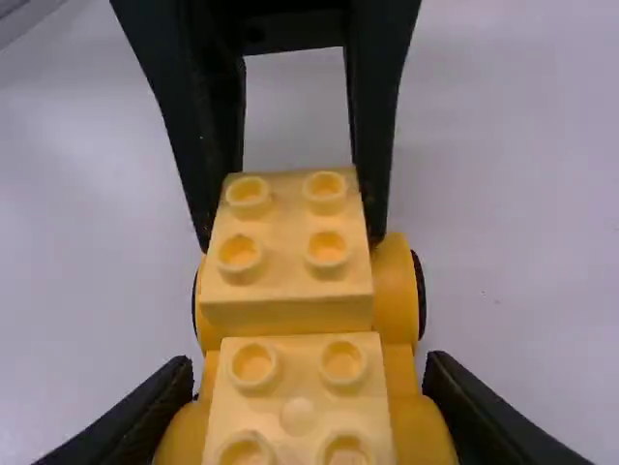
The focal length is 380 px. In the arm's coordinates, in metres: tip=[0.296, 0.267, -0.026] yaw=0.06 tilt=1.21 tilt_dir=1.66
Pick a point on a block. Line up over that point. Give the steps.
Block: at (300, 399)
Where the gripper would land: (313, 376)
Gap right in the image ≈ -0.001 m
Gap up in the image ≈ -0.014 m
Image right, in the arm's axes = (cos(yaw), sin(yaw)) = (cos(0.06), sin(0.06)) = (0.998, 0.060)
Image up, in the arm's axes = (-sin(yaw), cos(yaw)) = (-0.060, 0.998)
Move = gap right × image right + gap up × image up = -0.001 × (0.998, 0.060) + (-0.014) × (-0.060, 0.998) = (0.000, -0.014) m
Goal = tip + move = (0.296, 0.267) + (0.000, -0.014) = (0.296, 0.253) m
Distance to move = √(0.000² + (-0.014)²) = 0.014 m
Already lined up (within 0.02 m)? 0.014 < 0.02, so yes
